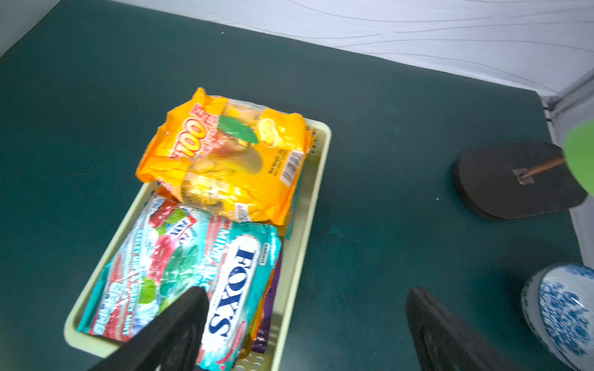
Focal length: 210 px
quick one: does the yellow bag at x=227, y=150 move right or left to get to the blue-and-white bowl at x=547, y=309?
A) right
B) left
A
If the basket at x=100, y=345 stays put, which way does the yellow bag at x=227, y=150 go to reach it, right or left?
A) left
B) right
A
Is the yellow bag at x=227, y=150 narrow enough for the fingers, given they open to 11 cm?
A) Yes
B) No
B
